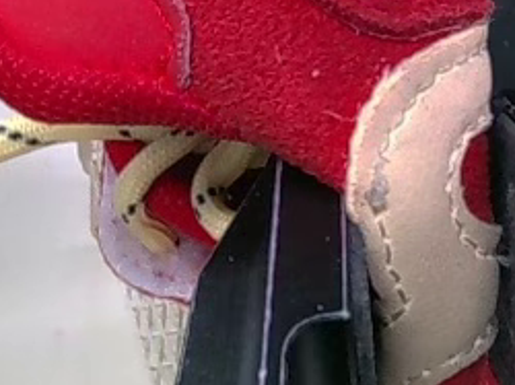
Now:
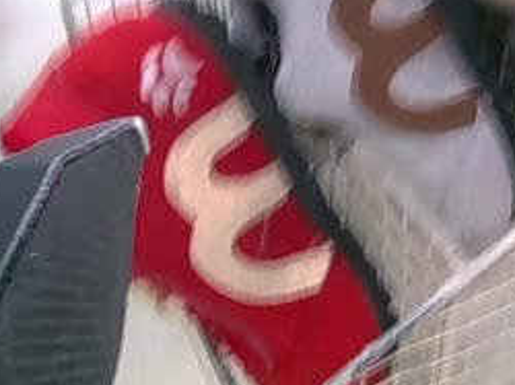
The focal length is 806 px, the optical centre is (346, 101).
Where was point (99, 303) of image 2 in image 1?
on the gripper
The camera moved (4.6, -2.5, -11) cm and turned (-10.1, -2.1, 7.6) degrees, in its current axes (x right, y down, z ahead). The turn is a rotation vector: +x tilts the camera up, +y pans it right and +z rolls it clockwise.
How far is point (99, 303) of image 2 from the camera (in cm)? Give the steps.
Same point in image 1: it moves with the camera, so can't triangulate
Depth ≈ 8.4 cm
